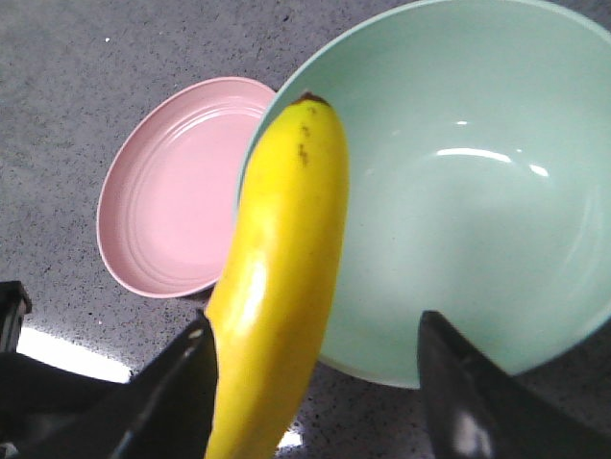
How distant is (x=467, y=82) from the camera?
274 millimetres

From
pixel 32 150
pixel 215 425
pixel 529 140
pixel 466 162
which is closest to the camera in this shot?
pixel 215 425

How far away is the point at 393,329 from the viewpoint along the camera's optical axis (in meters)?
0.272

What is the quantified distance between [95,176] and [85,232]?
66 millimetres

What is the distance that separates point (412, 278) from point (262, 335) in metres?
0.152

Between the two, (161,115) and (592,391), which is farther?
(161,115)

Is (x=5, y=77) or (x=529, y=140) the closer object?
(x=529, y=140)

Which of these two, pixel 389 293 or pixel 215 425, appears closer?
pixel 215 425

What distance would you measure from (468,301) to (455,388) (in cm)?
19.3

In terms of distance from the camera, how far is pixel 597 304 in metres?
0.194

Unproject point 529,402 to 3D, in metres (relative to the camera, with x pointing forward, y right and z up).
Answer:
(0.076, 0.036, -0.028)

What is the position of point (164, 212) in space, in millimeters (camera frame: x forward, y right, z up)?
(425, -127, 16)

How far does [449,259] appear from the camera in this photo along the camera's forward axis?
0.284 metres

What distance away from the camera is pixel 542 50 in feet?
0.756

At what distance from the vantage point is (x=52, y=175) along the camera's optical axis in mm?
536

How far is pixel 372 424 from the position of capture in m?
0.278

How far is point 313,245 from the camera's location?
167 mm

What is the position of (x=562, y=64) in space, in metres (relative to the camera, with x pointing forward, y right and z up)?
(0.226, 0.124, 0.079)

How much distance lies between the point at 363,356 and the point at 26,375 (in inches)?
5.84

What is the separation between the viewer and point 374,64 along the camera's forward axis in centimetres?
28.3

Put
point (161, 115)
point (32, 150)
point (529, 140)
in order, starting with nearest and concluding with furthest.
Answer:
point (529, 140)
point (161, 115)
point (32, 150)

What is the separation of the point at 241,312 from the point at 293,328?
0.062ft

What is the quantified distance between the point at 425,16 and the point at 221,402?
222 mm
